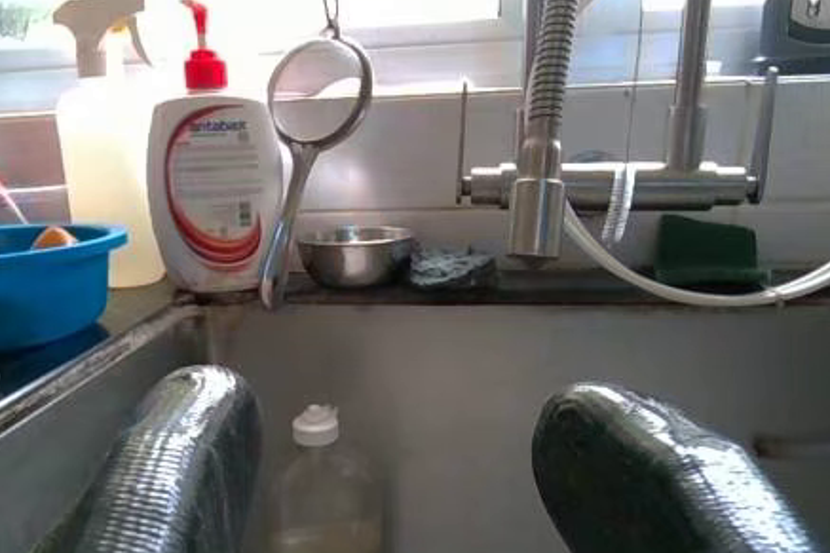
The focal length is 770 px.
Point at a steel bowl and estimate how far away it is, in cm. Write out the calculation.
Position in the image: (346, 255)
Endpoints: (301, 257), (409, 257)
Apparent size = 409 - 301 = 108 px
Real size ≈ 7.7 cm
Distance from the camera = focal length × real size / apparent size = 770 × 7.7 / 108 = 54.9 cm
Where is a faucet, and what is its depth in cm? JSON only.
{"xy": [532, 189], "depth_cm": 32.1}
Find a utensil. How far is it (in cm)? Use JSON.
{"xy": [308, 124], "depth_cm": 55.4}
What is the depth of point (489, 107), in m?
0.539
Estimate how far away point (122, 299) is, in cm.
53.9
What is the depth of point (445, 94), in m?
0.547
